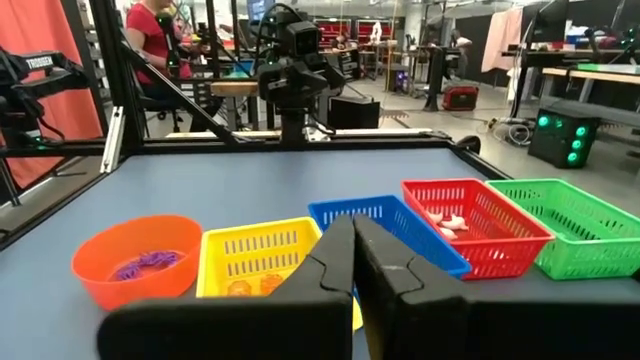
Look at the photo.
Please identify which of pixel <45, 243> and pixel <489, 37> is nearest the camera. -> Pixel <45, 243>.
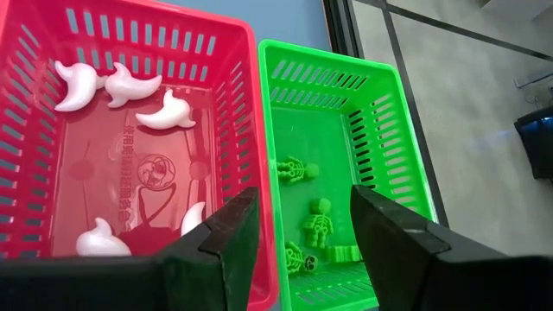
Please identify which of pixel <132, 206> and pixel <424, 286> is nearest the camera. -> Pixel <424, 286>.
